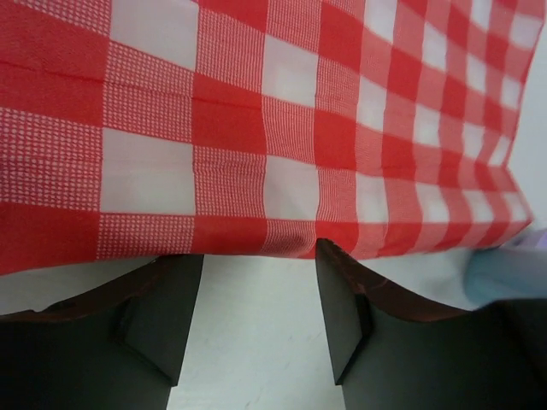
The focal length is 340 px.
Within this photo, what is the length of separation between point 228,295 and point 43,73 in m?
0.12

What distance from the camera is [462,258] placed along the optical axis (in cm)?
31.7

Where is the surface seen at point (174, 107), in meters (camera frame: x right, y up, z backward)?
(-0.037, 0.038, -0.122)

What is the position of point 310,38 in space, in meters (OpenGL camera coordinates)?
(0.017, 0.082, -0.159)

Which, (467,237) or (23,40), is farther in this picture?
(467,237)

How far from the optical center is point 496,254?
0.31 meters

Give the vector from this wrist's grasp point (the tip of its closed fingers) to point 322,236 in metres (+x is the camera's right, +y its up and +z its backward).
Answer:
(0.029, 0.003, -0.017)

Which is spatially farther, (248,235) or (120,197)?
(248,235)

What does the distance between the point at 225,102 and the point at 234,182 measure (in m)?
0.03

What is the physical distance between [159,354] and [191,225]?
45mm

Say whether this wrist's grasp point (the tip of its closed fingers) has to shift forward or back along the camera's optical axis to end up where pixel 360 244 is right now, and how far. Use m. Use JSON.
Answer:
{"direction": "forward", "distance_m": 0.039}

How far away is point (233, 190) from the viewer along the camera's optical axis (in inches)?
5.31

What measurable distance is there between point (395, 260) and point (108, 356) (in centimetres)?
21.8

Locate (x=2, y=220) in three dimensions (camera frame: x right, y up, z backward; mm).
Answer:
(-77, -3, -93)

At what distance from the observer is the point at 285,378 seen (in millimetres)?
196

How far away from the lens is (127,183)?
11.1 centimetres

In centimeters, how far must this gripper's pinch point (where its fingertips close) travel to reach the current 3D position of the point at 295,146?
5.0

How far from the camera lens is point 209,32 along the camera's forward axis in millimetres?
128

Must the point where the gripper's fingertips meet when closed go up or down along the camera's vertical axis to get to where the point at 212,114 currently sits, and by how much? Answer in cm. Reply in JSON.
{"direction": "up", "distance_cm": 5.4}

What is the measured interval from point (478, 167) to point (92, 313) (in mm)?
299

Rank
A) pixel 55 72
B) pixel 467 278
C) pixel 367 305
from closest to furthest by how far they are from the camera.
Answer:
pixel 367 305
pixel 55 72
pixel 467 278

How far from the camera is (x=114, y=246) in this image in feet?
0.36

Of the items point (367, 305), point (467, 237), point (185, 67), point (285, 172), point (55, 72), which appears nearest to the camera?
point (367, 305)

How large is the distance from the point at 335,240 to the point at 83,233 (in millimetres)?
115

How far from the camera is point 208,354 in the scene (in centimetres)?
16.3

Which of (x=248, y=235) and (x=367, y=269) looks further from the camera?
(x=248, y=235)

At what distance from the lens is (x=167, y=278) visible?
0.10m
